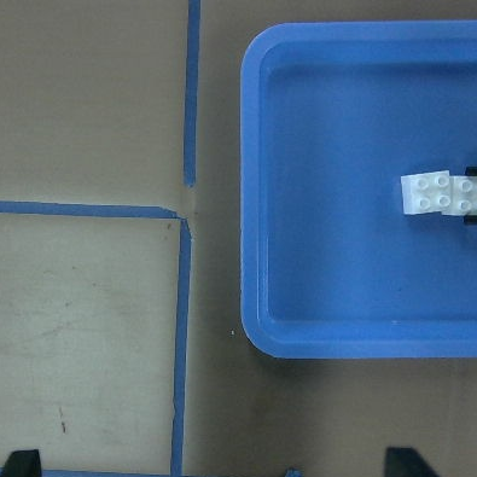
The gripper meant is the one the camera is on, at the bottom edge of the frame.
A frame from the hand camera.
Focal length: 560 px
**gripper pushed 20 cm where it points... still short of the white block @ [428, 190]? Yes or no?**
Yes

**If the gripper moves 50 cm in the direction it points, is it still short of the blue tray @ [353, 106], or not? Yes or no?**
No

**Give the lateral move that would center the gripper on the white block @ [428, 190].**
Estimate: 19.1 cm right.

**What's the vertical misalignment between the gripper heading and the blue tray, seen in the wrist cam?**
Roughly 14.4 cm up.

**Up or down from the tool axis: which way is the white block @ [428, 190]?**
Move up.

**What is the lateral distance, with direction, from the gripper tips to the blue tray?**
It's 13.6 cm right.

